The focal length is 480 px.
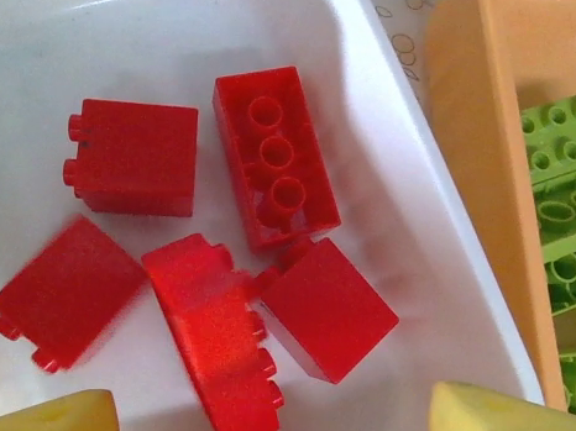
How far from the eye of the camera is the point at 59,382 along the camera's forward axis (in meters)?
0.164

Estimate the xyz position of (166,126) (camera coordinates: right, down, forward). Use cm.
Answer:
(-4.1, -3.0, 16.1)

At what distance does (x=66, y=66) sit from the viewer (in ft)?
0.619

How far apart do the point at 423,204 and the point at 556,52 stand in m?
0.149

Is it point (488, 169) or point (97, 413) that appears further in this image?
point (488, 169)

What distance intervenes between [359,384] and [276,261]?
2.28 inches

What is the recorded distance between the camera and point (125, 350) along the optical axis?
0.562 ft

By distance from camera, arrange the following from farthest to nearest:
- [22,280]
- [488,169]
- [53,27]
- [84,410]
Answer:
[53,27] > [488,169] > [22,280] > [84,410]

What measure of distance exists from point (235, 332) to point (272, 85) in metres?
0.093

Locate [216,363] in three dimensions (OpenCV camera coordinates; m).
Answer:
(-0.022, 0.045, 0.144)

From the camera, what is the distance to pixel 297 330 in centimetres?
15.6

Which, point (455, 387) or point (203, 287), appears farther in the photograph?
point (203, 287)

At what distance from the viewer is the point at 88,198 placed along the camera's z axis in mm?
161

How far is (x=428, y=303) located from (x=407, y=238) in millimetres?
22

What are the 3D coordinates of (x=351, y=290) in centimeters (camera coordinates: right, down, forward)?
(2.1, 2.5, 16.3)

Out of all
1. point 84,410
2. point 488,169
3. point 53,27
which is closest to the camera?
point 84,410

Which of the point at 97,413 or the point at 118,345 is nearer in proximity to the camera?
the point at 97,413

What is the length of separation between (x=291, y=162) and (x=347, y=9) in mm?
54

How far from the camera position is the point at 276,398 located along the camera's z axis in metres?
0.149

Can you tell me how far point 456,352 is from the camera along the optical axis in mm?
154

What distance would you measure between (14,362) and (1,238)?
45 millimetres

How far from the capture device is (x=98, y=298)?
145mm

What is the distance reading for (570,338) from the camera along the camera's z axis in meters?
0.210
